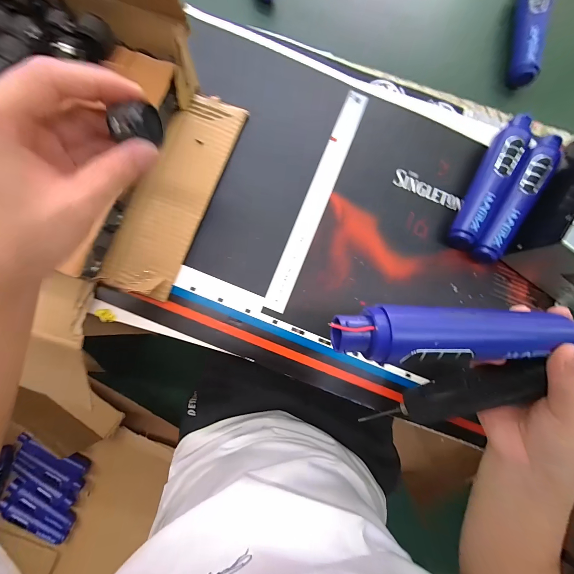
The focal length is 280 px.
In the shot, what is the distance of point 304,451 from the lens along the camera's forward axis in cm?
38.5

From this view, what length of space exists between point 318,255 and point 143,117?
211 millimetres

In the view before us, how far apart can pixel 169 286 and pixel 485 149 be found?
0.412 meters

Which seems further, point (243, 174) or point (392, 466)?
point (392, 466)

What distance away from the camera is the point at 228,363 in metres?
0.466

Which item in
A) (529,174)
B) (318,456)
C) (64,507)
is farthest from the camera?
(64,507)

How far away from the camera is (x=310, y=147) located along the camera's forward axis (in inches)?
13.32

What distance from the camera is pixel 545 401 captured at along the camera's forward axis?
211 mm

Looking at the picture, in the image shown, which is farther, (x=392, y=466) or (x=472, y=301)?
(x=392, y=466)

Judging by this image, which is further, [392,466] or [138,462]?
[138,462]

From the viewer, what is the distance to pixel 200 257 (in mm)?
310

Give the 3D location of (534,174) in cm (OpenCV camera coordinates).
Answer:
(28.1, -12.8, 31.2)

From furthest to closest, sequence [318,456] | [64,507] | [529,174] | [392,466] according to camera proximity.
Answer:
[64,507], [392,466], [318,456], [529,174]

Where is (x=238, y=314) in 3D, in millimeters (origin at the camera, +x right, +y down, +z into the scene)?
(-54, 31, 307)

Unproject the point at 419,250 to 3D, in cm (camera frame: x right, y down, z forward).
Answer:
(15.7, -4.3, 32.8)

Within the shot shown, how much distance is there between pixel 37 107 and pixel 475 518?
1.578 ft

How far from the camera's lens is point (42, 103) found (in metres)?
0.148

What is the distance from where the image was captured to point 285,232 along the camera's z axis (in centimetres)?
32.4

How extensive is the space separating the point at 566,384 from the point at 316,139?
12.94 inches

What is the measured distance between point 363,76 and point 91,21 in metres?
0.299

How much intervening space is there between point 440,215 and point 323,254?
0.156m

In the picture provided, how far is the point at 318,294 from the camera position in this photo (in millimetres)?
319

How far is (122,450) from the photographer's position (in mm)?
705
